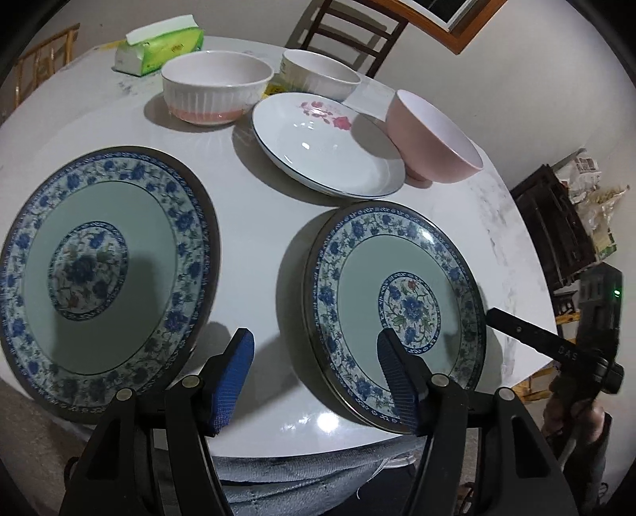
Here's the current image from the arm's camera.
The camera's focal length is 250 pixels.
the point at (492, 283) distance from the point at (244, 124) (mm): 379
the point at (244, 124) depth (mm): 221
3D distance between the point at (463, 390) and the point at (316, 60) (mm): 417
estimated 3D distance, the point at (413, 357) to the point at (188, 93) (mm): 238
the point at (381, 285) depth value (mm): 192
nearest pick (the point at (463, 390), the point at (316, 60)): point at (463, 390)
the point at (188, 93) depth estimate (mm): 141
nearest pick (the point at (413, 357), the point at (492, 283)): point at (413, 357)
